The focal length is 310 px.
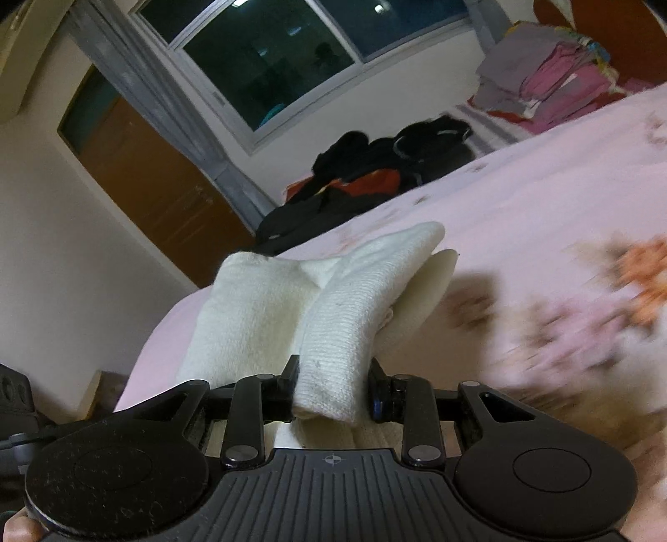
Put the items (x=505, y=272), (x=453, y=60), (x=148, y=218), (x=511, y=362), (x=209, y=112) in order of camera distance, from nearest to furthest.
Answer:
(x=511, y=362)
(x=505, y=272)
(x=453, y=60)
(x=209, y=112)
(x=148, y=218)

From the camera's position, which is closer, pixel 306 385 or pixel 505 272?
pixel 306 385

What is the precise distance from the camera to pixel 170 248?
213.6cm

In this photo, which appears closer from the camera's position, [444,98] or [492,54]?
[492,54]

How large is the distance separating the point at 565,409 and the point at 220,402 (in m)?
0.20

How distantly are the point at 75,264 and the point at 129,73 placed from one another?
1.27 meters

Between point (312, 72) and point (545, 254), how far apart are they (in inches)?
67.19

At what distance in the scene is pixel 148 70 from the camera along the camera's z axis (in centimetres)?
122.2

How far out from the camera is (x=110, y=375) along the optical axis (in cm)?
146.3

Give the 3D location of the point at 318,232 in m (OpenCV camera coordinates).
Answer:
(-0.030, -0.178, 1.005)

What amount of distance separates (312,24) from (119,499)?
190.8 centimetres

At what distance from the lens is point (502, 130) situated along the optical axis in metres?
0.92

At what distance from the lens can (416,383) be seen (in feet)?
0.29

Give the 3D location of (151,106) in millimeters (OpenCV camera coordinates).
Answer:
(-1018, -1040, 1347)

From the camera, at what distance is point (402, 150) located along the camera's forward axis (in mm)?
1040

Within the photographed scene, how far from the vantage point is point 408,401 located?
3.10 inches

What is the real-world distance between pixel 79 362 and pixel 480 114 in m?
2.54

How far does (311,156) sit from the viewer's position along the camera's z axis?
1.71m

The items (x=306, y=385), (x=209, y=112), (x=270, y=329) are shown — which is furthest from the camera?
(x=209, y=112)

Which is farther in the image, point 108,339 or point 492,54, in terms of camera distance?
point 108,339

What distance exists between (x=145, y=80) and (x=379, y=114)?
1.38 meters

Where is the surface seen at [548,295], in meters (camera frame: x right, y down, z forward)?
(0.182, 0.008, 0.207)

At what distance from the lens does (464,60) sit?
121.1 cm
